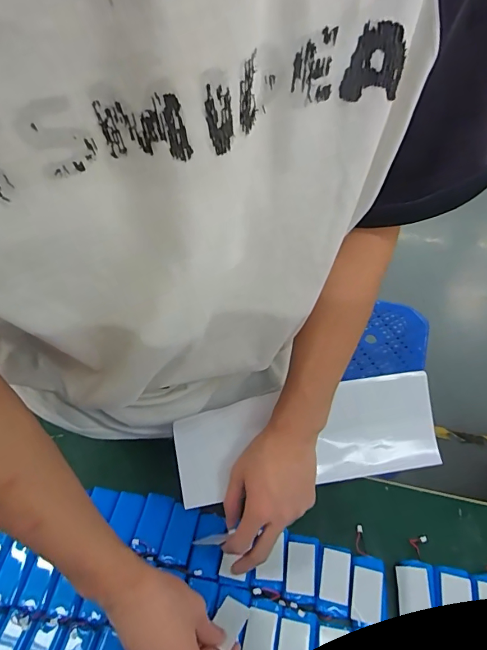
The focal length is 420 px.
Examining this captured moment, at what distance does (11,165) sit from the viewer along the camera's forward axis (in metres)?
0.183

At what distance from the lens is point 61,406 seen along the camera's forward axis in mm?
466

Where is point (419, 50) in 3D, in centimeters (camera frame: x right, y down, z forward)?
(9.5, -14.7, 22.7)

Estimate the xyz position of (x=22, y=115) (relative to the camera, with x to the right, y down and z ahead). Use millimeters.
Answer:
(-90, -85, 172)

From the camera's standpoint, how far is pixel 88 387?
0.388 m

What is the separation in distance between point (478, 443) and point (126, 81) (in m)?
1.381

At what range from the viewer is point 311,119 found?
230mm

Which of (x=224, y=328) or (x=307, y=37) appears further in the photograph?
(x=224, y=328)

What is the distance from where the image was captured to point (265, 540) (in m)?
0.416

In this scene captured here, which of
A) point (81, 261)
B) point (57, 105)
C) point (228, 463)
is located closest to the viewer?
point (57, 105)

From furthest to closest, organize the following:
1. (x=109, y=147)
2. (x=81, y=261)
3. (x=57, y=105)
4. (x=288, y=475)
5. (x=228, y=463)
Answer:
1. (x=228, y=463)
2. (x=288, y=475)
3. (x=81, y=261)
4. (x=109, y=147)
5. (x=57, y=105)

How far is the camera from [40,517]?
33.7 centimetres

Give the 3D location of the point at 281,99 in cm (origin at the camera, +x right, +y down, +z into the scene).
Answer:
(1.9, -11.3, 21.2)

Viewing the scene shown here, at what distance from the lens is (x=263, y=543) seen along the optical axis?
418 mm

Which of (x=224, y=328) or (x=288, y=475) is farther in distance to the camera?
(x=288, y=475)

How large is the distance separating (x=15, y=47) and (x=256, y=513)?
392 mm

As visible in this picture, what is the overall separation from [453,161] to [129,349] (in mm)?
280

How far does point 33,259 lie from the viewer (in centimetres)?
23.2

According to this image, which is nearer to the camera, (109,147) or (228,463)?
(109,147)

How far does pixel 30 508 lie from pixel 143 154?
290mm

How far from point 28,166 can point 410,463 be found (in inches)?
18.76

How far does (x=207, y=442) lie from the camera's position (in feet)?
1.557

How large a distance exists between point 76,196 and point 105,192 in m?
0.014
